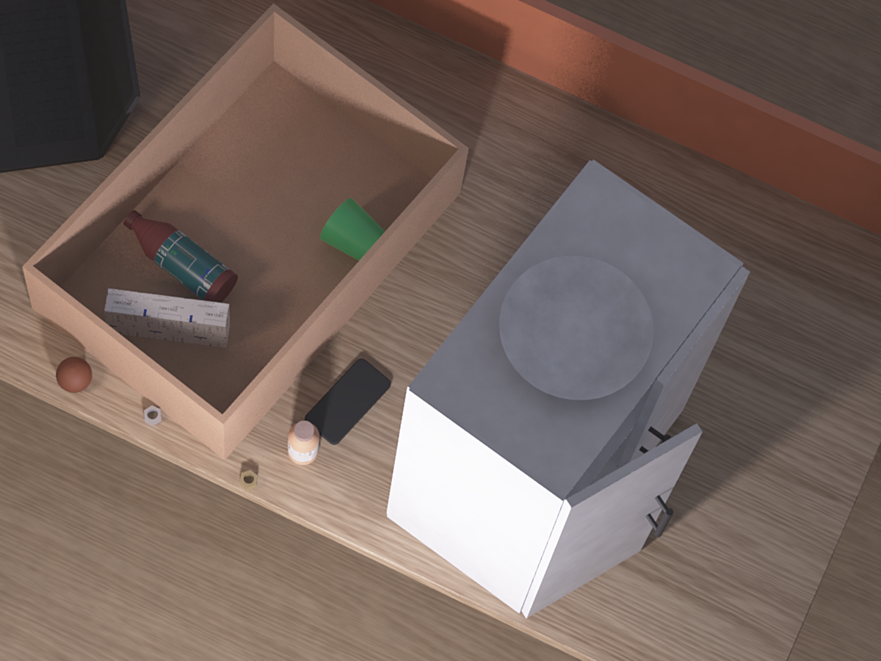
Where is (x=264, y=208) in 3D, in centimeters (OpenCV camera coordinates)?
(-28.7, -19.9, 392.3)

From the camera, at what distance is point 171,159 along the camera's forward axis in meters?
3.907

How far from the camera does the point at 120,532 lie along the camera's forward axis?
435.6 centimetres

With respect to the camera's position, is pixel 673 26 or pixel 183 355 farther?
pixel 673 26

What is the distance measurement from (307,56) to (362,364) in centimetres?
51.5

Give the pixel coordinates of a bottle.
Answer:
(183, 258)

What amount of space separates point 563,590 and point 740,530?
1.035 ft

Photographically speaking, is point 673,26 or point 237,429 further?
point 673,26

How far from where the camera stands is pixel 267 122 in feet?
13.060

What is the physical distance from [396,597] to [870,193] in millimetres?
1143

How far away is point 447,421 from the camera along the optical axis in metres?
3.217

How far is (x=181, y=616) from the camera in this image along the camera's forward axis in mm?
4307

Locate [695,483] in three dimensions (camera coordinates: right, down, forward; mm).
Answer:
(403, 242, 3804)

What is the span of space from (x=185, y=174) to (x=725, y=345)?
923mm

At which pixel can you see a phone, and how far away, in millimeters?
[348, 401], 3805 millimeters

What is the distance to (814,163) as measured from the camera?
388.0 cm

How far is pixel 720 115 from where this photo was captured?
3.883 metres

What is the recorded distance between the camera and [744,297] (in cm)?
392.8

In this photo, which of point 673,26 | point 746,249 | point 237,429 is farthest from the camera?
point 673,26
